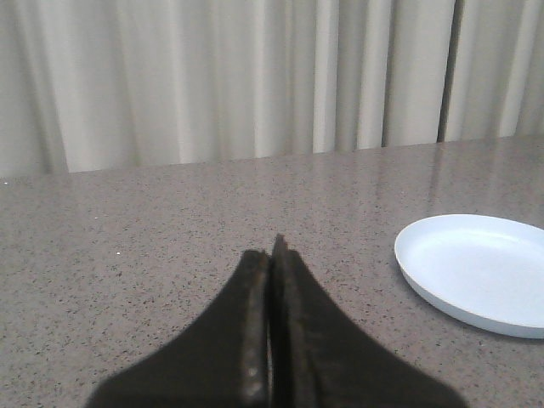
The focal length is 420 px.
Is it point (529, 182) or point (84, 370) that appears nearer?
point (84, 370)

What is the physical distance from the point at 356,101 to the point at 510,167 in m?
0.28

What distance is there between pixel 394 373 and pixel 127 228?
1.616ft

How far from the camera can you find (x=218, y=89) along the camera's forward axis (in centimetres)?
71.5

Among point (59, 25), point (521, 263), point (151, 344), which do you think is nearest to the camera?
point (151, 344)

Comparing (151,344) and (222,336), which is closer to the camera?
(222,336)

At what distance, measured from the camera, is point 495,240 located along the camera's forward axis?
0.46 meters

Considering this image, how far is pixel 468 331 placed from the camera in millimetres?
339

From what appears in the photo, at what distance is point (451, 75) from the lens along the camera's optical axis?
77.9 centimetres

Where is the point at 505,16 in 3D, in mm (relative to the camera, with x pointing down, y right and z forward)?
(-304, 419, 757)

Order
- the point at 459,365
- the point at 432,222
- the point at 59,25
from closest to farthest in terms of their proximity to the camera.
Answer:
the point at 459,365 < the point at 432,222 < the point at 59,25

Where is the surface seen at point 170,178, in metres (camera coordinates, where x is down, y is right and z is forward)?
(-0.011, -0.164, 0.668)

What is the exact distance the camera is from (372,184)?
62.4cm

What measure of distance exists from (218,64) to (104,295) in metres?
0.44

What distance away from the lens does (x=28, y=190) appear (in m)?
0.63

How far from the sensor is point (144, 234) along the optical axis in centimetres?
50.0

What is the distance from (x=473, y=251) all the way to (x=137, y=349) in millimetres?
346

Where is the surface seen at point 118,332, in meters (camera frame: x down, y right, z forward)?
(0.122, -0.128, 0.347)

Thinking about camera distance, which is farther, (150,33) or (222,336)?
(150,33)

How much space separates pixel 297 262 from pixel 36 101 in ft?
2.28

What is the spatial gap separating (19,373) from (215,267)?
0.606ft

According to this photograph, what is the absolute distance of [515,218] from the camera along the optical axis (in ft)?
1.70

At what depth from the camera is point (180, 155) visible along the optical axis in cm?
72.5
